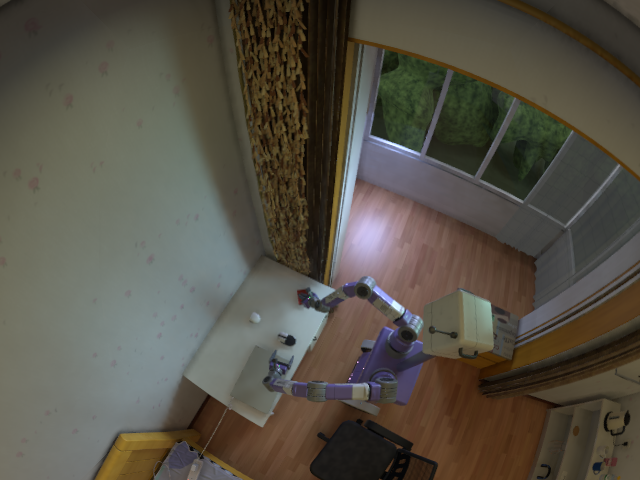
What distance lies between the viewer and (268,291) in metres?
1.826

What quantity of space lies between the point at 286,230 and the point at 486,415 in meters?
2.451

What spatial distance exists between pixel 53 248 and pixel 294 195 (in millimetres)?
943

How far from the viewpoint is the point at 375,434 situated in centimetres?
156.4

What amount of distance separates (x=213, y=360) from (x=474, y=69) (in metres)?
1.869

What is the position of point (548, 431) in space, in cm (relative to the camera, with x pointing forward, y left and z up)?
(167.8, -228.0, -191.1)

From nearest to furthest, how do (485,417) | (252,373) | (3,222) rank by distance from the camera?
(3,222) → (252,373) → (485,417)

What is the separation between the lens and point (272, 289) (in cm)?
183.5

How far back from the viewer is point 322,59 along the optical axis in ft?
2.274

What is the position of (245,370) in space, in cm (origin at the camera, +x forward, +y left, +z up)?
(151.7, 44.4, -77.7)

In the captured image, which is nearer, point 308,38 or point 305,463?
point 308,38

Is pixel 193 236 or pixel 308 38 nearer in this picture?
pixel 308 38

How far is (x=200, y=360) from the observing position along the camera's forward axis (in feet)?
5.066

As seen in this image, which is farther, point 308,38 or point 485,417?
point 485,417

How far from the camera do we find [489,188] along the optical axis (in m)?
2.632

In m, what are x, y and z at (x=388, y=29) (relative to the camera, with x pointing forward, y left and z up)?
(0.571, -0.177, 0.543)

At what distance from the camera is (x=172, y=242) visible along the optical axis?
106.0cm

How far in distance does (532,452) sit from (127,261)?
3551 millimetres

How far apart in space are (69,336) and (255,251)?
131.1cm

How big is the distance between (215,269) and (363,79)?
1206mm

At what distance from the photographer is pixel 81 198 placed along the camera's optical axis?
0.591 m

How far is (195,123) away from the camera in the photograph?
907 millimetres

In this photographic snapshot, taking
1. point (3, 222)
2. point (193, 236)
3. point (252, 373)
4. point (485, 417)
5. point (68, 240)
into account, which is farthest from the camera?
point (485, 417)
